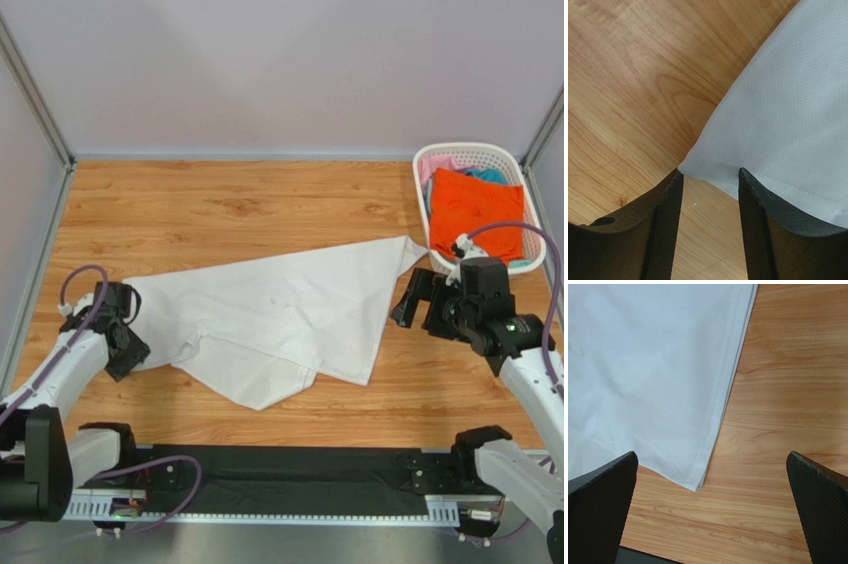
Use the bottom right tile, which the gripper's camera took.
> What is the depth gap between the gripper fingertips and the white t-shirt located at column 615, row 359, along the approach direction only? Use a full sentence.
Along the gripper's pointing direction, the white t-shirt located at column 615, row 359 lies ahead of the fingertips by 18 cm.
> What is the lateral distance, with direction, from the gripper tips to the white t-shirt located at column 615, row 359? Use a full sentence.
The TCP must translate sideways to align with the white t-shirt located at column 615, row 359, by 13 cm left.
